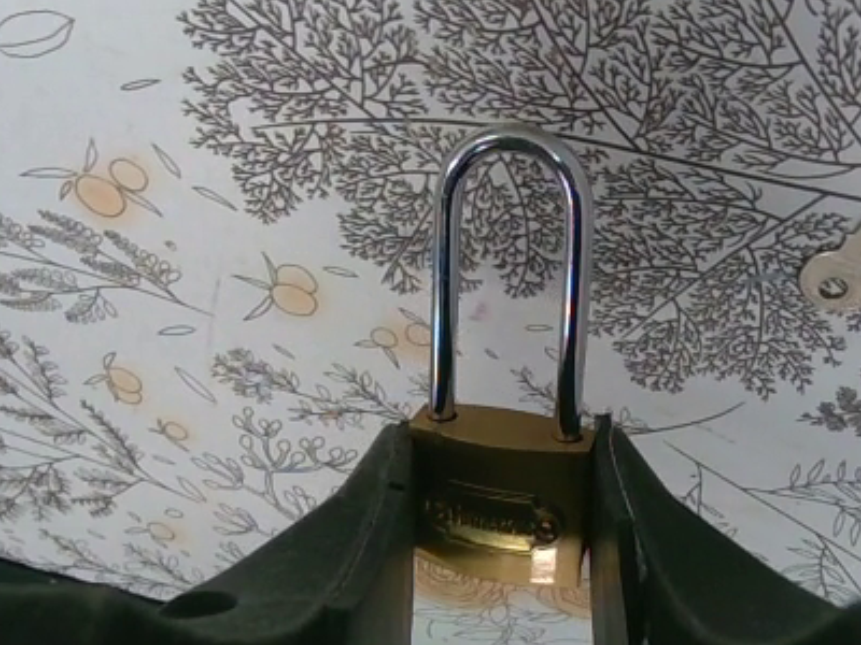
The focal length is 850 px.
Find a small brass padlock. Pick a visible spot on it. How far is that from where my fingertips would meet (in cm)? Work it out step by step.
Where the fingertips would meet: pixel (511, 443), depth ≈ 14.9 cm
Small brass padlock: pixel (502, 474), depth ≈ 13.1 cm
Ahead = object depth − fingertip depth = 13.1 − 14.9 = -1.8 cm
Right of the fingertips ≈ -0.1 cm
Down from the fingertips ≈ 0.2 cm
Distance = √(ahead² + right² + down²) = √((-1.8)² + (-0.1)² + 0.2²) = 1.8 cm
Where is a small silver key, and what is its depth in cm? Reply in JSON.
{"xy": [842, 280], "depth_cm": 16.3}
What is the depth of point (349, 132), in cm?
16.4
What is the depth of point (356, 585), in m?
0.079
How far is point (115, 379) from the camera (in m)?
0.227
